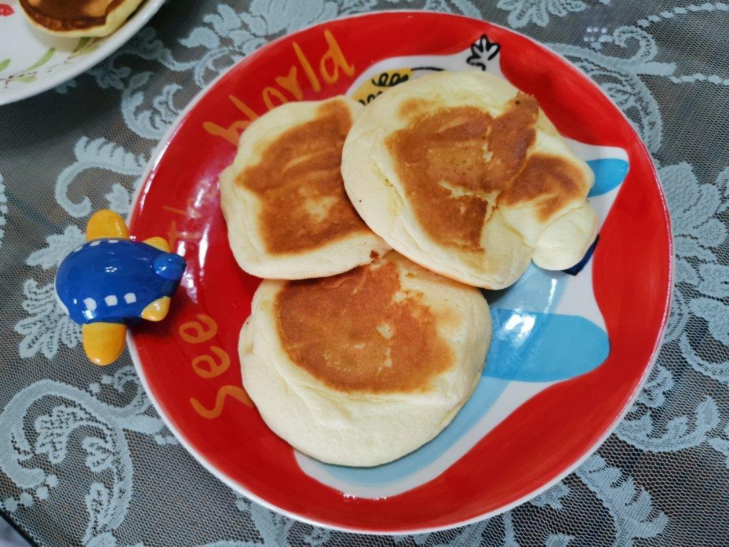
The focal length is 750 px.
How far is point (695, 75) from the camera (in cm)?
33.9
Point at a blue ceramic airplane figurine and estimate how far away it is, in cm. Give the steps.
Location: (115, 284)
Opposite edges: (88, 354), (128, 230)
Apparent size = sqrt((128 - 88)**2 + (354 - 230)**2) = 130 px
True size ~ 4.7 cm
Depth = focal length * true size / apparent size = 750 * 4.7 / 130 = 27.1 cm
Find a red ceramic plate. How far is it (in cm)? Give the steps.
Location: (534, 318)
Opposite edges: (133, 230), (662, 329)
Apparent size = sqrt((662 - 133)**2 + (329 - 230)**2) = 538 px
True size ~ 20.9 cm
Depth = focal length * true size / apparent size = 750 * 20.9 / 538 = 29.1 cm
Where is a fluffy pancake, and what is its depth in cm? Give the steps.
Location: (468, 178)
Opposite edges: (353, 125), (593, 239)
Apparent size = sqrt((593 - 353)**2 + (239 - 125)**2) = 266 px
True size ~ 10.1 cm
Depth = focal length * true size / apparent size = 750 * 10.1 / 266 = 28.5 cm
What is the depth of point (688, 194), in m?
0.32
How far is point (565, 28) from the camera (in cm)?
34.5
